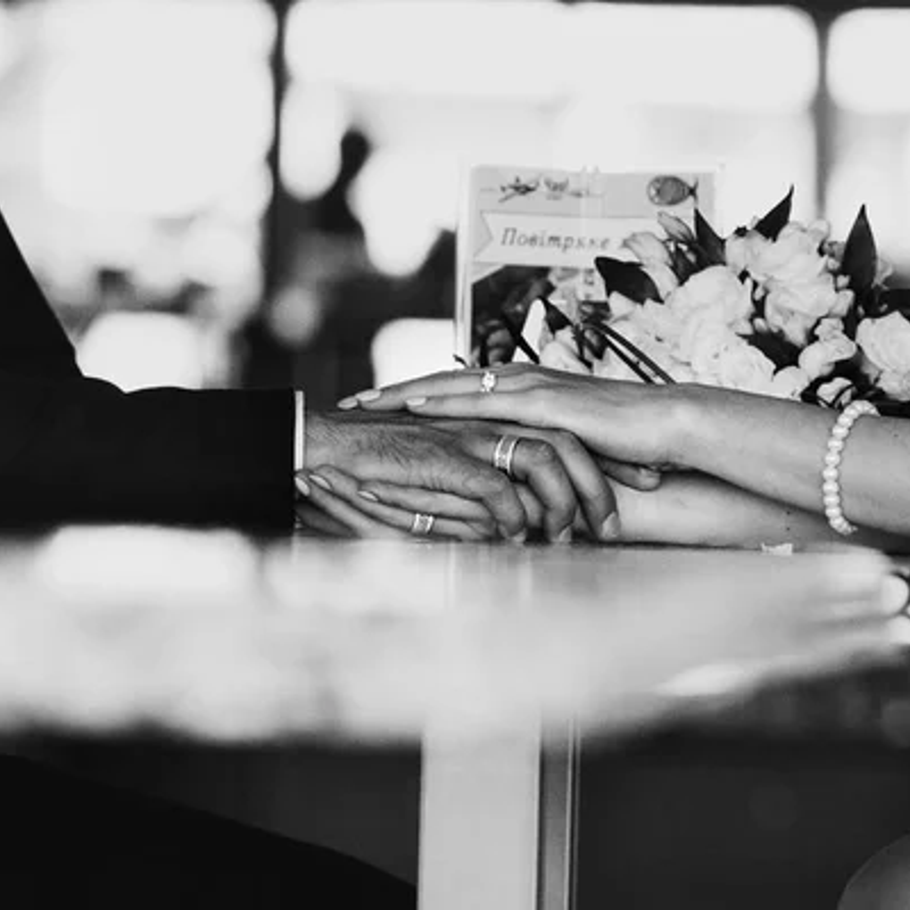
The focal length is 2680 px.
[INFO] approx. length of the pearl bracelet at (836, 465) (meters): 0.063
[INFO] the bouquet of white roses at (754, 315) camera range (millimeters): 1506
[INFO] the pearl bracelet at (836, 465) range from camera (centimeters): 131.2
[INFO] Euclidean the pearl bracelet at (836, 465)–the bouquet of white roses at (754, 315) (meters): 0.213
